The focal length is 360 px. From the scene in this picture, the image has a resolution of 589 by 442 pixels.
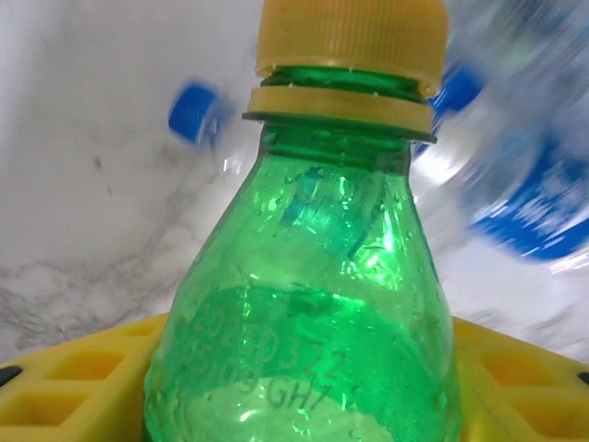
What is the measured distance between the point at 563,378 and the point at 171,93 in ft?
0.701

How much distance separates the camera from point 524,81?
0.643ft

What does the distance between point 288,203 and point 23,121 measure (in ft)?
0.697

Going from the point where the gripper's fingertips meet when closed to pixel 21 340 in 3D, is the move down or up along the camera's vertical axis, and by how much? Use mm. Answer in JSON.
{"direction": "down", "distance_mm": 43}

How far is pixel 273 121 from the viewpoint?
0.069 m

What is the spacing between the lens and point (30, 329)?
21.3 cm

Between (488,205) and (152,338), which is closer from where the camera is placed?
(152,338)

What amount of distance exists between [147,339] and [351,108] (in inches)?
2.41

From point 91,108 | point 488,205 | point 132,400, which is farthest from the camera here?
point 91,108

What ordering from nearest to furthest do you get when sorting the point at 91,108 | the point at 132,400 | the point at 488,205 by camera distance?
1. the point at 132,400
2. the point at 488,205
3. the point at 91,108

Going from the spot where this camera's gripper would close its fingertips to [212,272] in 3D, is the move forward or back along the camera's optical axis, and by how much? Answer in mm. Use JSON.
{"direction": "back", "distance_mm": 28}

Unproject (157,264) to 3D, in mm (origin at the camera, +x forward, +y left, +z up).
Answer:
(216, 81, -27)

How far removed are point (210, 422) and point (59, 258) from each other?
20.0 centimetres

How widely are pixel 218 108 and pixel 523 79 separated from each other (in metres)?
0.166

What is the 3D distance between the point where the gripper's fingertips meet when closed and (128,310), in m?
0.160

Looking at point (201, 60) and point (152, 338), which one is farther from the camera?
point (201, 60)

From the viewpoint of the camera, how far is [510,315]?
23.7cm

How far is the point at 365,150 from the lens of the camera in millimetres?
65

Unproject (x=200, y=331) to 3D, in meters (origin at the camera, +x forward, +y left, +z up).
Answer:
(0.062, 0.016, -0.019)

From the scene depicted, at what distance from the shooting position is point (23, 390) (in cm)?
5.7

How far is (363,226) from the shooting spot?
6.5 centimetres

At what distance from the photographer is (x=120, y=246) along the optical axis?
0.213 metres

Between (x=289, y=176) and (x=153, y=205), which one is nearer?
(x=289, y=176)

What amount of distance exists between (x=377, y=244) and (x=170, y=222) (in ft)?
0.572

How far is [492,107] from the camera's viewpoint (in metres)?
0.191

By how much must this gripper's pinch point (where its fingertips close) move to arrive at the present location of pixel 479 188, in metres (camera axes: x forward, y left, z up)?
(0.087, -0.094, 0.045)

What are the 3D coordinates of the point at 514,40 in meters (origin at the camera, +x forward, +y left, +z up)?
(0.189, -0.117, 0.095)
